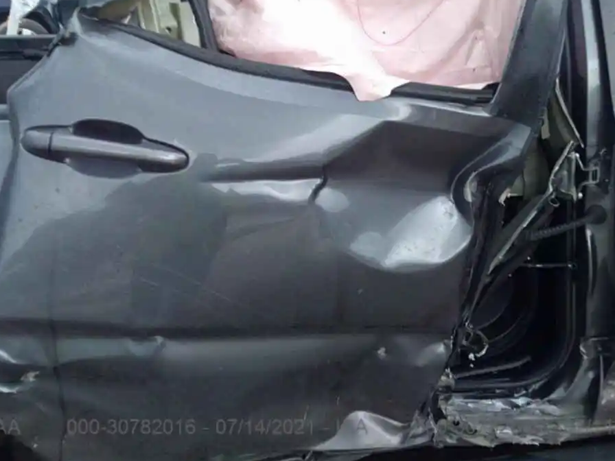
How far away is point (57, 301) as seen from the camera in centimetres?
191

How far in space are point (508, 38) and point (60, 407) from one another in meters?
1.28

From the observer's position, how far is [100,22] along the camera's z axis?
1970 mm

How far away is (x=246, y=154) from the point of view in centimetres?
189

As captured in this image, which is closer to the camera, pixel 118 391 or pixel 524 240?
pixel 118 391

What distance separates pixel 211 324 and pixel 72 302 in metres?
0.28

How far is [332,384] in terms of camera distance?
2.10 meters

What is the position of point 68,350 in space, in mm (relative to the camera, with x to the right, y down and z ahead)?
(-479, 241, 1954)

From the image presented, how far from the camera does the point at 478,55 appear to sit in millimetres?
2178

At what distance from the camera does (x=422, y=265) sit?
6.58 feet

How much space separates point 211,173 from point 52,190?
1.01 ft

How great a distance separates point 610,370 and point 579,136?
1.99ft

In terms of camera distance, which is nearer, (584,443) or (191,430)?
(191,430)

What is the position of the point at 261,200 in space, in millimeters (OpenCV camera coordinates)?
(-91, -62, 1916)

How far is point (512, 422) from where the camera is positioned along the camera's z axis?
236 cm

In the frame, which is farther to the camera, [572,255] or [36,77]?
[572,255]

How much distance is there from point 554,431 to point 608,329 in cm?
30

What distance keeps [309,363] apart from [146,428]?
37cm

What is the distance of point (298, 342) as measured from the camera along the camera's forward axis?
6.71 ft

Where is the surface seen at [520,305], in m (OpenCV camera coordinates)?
(0.62, 0.22, 2.67)

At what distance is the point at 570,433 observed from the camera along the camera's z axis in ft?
7.81
